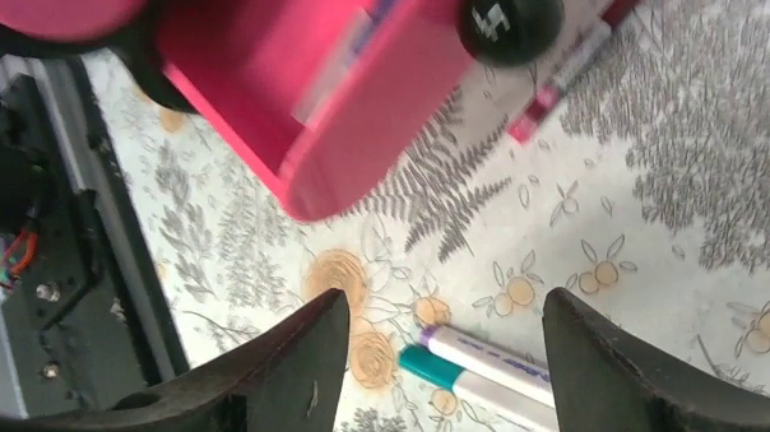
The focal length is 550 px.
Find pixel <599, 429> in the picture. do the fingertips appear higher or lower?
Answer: In the picture, the fingertips appear higher than pixel <599, 429>.
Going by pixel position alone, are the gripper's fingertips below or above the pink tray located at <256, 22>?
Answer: The gripper's fingertips appear below the pink tray located at <256, 22> in the photo.
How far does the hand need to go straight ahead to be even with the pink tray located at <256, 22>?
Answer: About 12.3cm, forward only.
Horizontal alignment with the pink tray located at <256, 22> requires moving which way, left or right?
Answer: Confirmed: left.
